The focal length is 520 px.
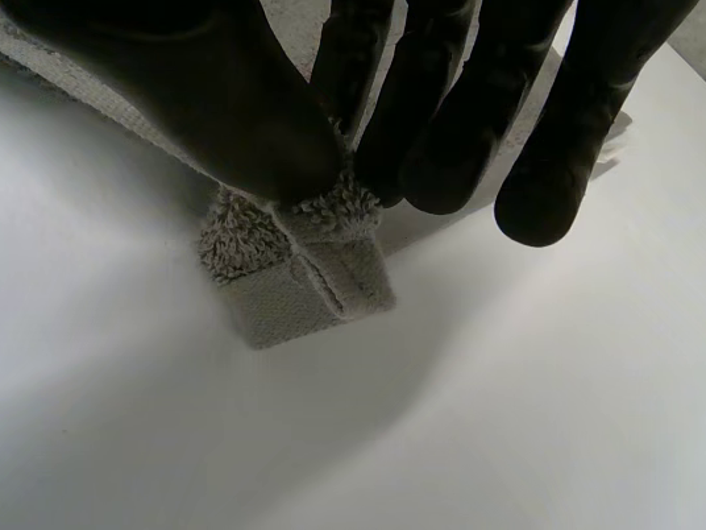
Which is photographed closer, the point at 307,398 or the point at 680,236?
the point at 307,398

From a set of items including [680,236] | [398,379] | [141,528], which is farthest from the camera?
[680,236]

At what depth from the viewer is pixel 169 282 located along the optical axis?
6.01 inches

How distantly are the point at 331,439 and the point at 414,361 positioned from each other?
4.1cm

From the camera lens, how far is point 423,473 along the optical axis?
15.9 cm

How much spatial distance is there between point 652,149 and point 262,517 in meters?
0.349

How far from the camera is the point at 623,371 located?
0.220 meters

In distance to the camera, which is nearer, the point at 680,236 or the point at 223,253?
the point at 223,253

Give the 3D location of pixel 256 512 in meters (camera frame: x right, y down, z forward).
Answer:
(-0.024, 0.063, 0.134)

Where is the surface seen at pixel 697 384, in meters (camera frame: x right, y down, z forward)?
(0.160, 0.056, 0.236)

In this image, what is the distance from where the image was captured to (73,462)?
0.124 metres

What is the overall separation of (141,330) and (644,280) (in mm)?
238

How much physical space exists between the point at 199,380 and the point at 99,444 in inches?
1.09

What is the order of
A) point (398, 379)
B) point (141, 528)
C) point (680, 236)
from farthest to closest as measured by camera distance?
1. point (680, 236)
2. point (398, 379)
3. point (141, 528)

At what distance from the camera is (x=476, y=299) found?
0.203 m

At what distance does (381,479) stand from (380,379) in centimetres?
3.0

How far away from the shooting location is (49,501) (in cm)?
11.9

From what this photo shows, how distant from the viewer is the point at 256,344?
0.507 ft

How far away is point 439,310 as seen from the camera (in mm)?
192

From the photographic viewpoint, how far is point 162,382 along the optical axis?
0.139 m

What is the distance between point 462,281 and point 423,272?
1.8cm

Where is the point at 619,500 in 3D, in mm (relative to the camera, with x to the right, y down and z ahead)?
(96, 85, 186)
